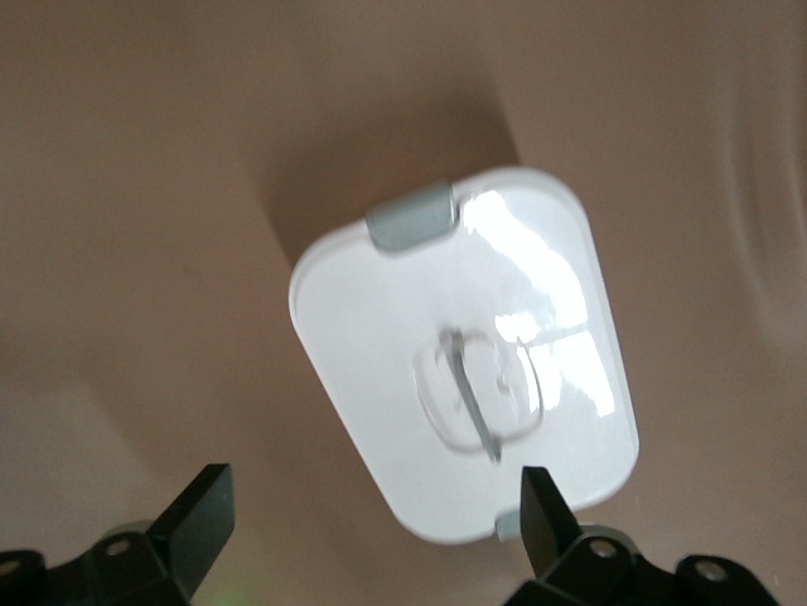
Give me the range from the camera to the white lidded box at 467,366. 39.9 centimeters.
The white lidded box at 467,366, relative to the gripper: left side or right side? Right.
